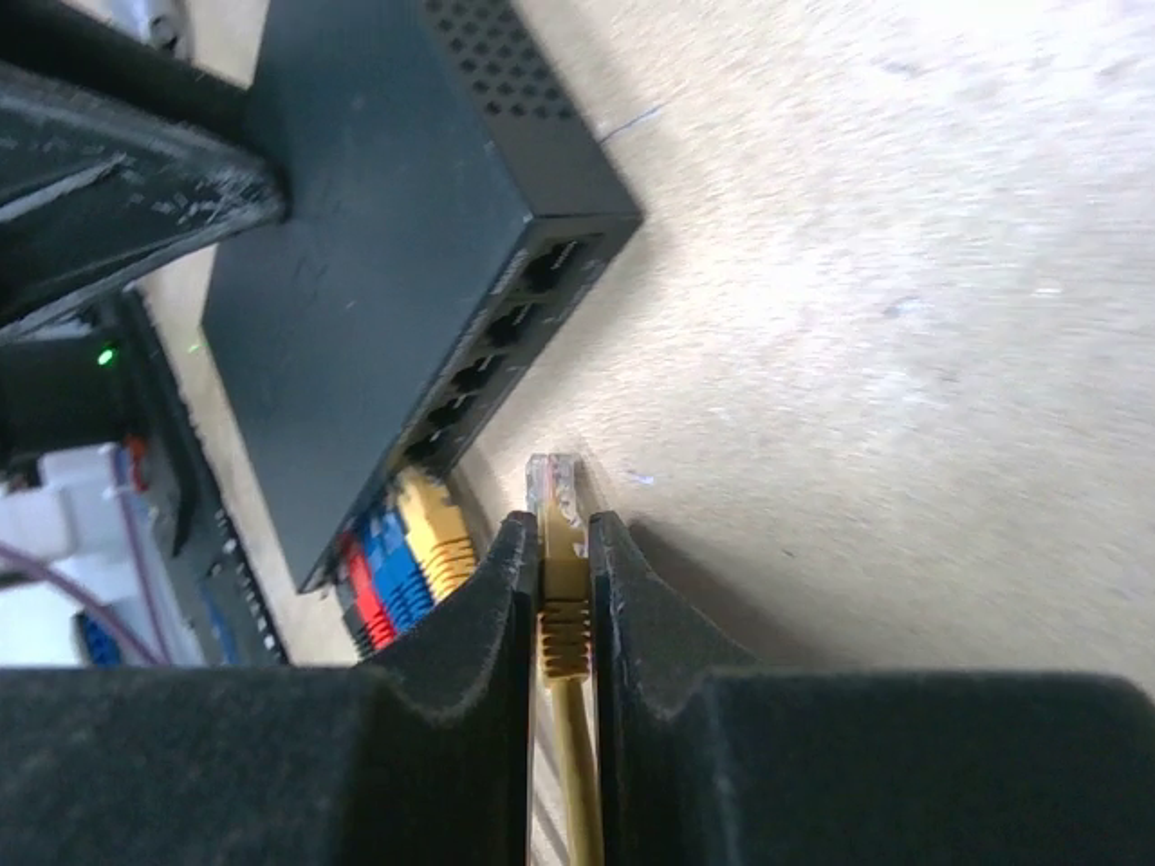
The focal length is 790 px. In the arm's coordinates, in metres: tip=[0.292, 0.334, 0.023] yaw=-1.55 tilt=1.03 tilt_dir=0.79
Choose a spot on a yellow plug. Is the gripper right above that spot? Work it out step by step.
Yellow plug: pixel (428, 513)
Where the gripper would land: (610, 569)
Error right in the image ≈ -0.042 m
Error up in the image ≈ 0.006 m
Image right, in the arm's axes = (cos(yaw), sin(yaw)) = (cos(-1.55), sin(-1.55)) = (0.021, -1.000)
Image up, in the arm's axes = (-sin(yaw), cos(yaw)) = (1.000, 0.021)
Move = error right * image right + error up * image up = -0.042 * (0.021, -1.000) + 0.006 * (1.000, 0.021) = (0.005, 0.042) m
Target = tip + move = (0.292, 0.334) + (0.005, 0.042) = (0.297, 0.376) m
Distance to move = sqrt(0.005^2 + 0.042^2) = 0.042 m
Lined up (within 0.02 m)? 0.042 >= 0.02, so no
